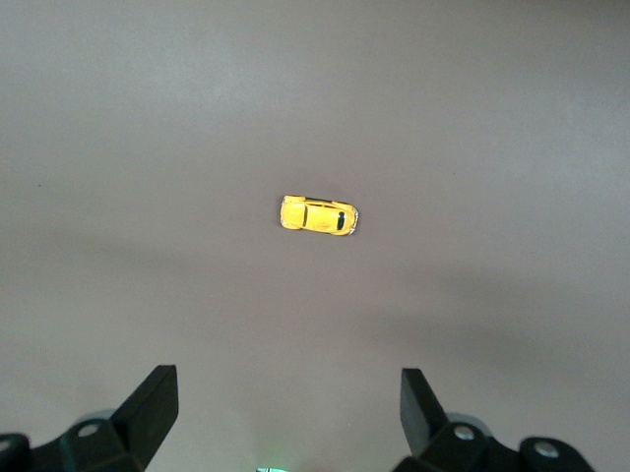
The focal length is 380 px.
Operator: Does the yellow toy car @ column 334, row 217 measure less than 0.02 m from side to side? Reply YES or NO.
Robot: NO
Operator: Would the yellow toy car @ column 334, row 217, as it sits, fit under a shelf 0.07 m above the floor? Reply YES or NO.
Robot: YES
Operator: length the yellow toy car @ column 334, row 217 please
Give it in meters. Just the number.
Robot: 0.107
